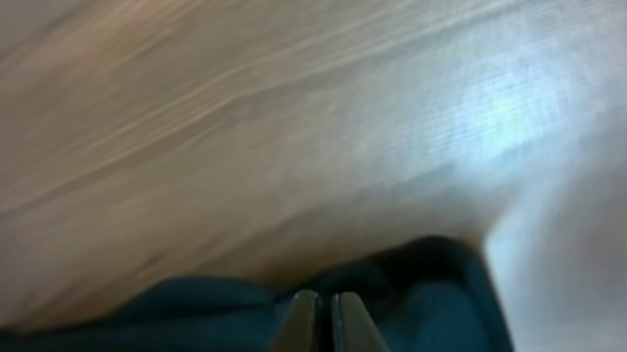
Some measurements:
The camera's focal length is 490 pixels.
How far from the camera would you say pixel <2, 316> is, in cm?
54.4 cm
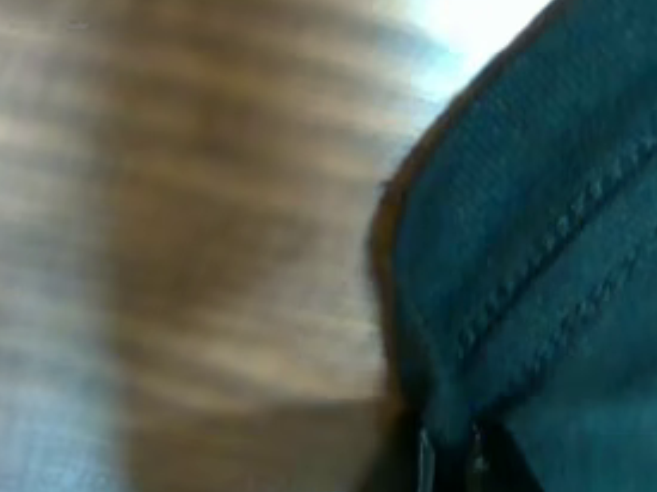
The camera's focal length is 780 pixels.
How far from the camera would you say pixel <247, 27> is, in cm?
8.5 cm
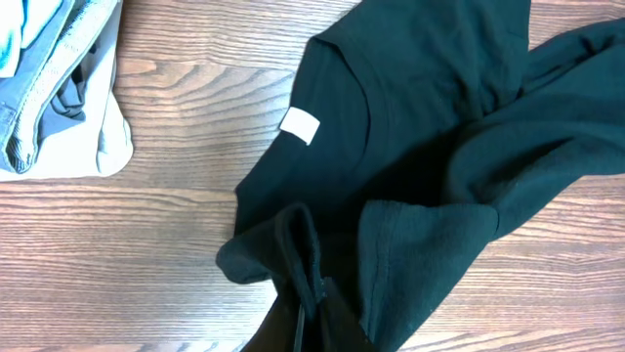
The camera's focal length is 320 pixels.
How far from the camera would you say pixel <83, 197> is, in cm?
30.3 cm
